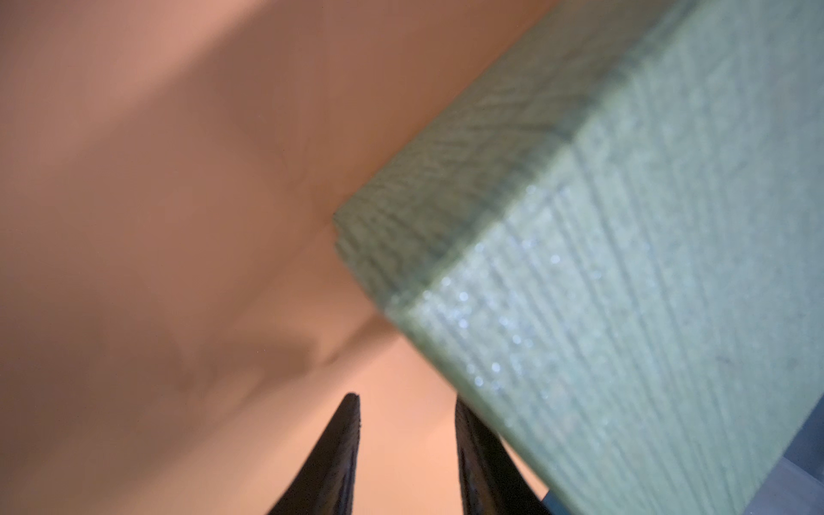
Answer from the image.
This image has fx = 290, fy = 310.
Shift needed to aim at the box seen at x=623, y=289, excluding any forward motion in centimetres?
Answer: right by 3.9 centimeters and up by 5.8 centimeters
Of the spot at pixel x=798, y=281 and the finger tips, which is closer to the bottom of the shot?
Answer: the finger tips
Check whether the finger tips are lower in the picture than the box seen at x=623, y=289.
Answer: yes
